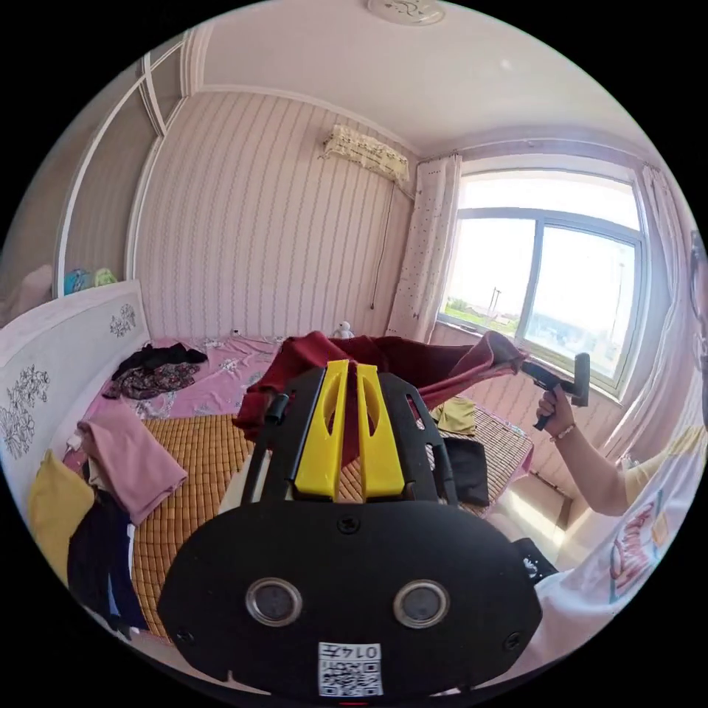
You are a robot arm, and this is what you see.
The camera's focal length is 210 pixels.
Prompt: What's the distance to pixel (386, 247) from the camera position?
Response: 6.9 ft

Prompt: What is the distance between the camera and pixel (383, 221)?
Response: 6.4 ft

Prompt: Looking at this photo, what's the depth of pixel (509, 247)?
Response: 4.9 ft

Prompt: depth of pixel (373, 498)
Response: 0.2 ft

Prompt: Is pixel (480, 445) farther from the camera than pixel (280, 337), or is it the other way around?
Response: Pixel (280, 337)

